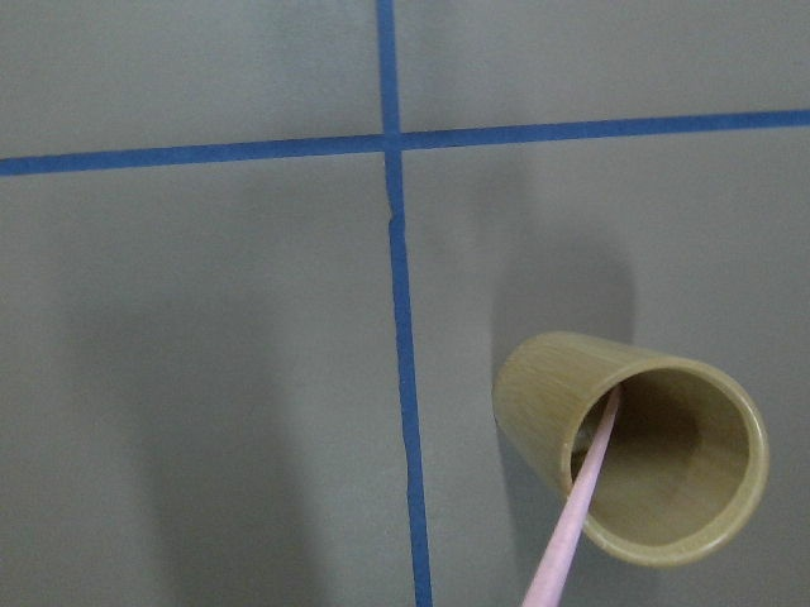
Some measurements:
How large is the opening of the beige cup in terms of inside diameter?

7.4 cm

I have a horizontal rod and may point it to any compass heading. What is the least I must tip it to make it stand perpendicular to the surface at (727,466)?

2 deg

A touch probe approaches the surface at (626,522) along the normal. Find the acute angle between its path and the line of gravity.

88 deg

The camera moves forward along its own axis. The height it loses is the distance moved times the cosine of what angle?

4 deg

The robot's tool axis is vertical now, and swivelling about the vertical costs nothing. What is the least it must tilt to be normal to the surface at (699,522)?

88 deg

